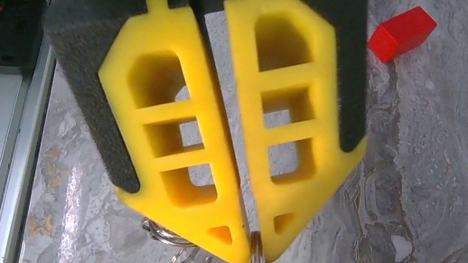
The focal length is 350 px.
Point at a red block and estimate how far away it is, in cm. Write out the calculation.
Location: (400, 33)
Edge pixels: (393, 17), (410, 49)
Size in the image = √((410 − 393)² + (49 − 17)²) = 36 px
Real size ≈ 3.7 cm
Distance = focal length × real size ÷ size in the image = 350 × 3.7 ÷ 36 = 36.0 cm
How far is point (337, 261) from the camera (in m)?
0.278
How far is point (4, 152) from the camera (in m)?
0.275
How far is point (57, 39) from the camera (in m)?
0.063
